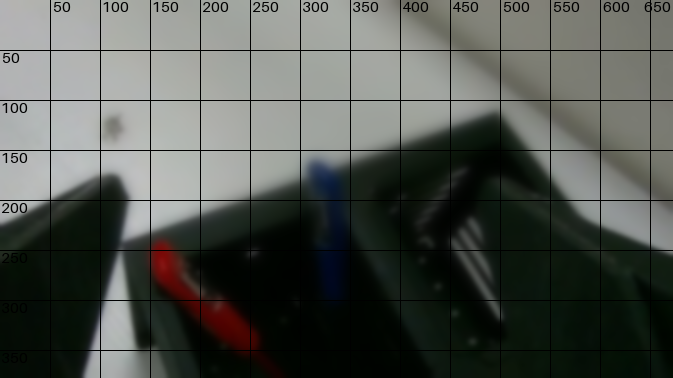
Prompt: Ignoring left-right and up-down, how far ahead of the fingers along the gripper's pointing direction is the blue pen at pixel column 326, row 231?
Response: about 3.7 cm

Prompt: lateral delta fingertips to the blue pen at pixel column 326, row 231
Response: right by 1.1 cm

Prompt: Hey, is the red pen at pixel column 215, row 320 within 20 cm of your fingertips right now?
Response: yes

